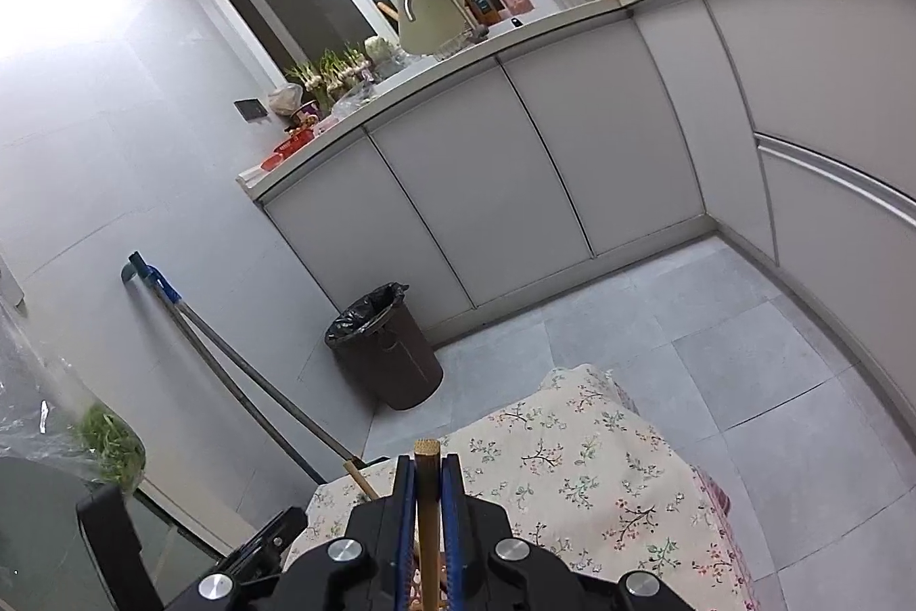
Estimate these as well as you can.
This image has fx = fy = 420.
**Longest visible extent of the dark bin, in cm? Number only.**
36.1

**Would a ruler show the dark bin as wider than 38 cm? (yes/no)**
No.

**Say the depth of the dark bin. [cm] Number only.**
109.7

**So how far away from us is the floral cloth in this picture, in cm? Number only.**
44.1

